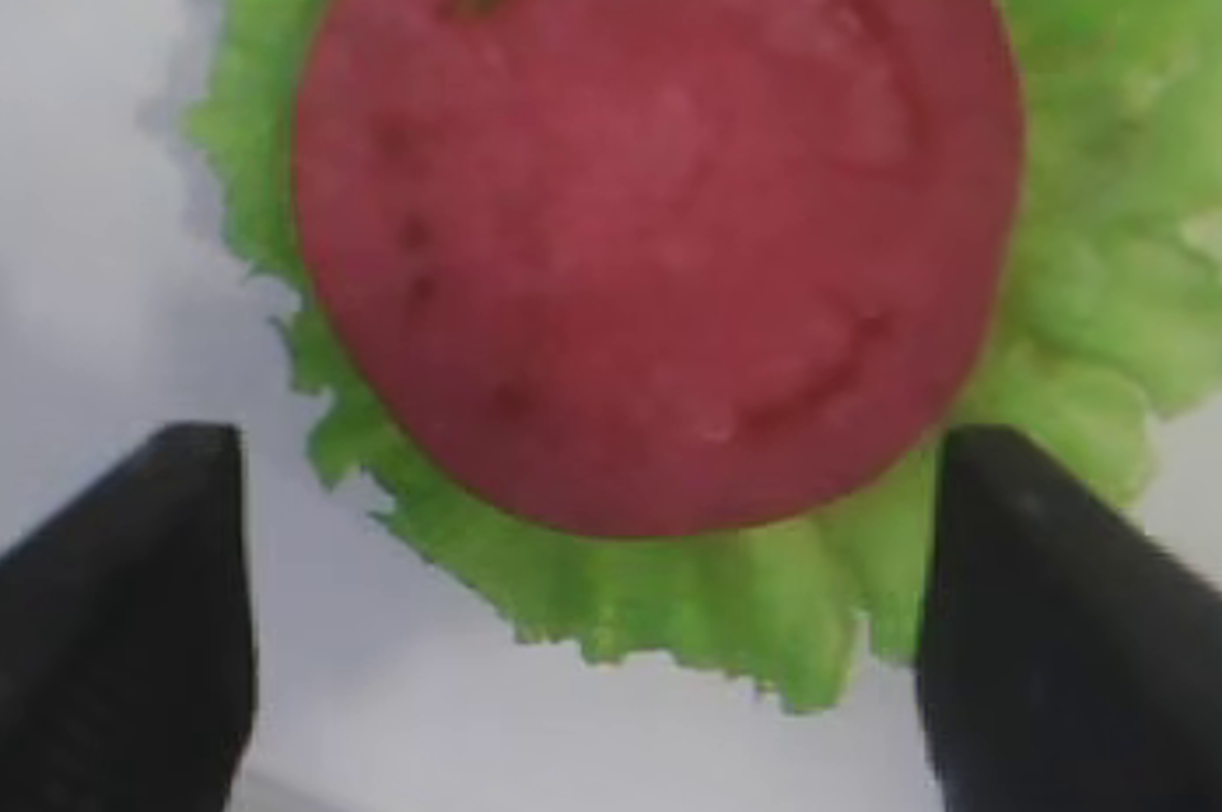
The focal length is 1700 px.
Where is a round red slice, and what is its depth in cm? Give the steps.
Position in the image: (660, 106)
Edges: (295, 161), (1020, 161)
Apparent size = 1020 - 295 = 725 px
True size ≈ 7.8 cm
Depth = focal length · true size / apparent size = 1700 · 7.8 / 725 = 18.3 cm
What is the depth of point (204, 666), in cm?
12.4
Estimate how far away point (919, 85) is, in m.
0.178
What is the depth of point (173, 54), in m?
0.215
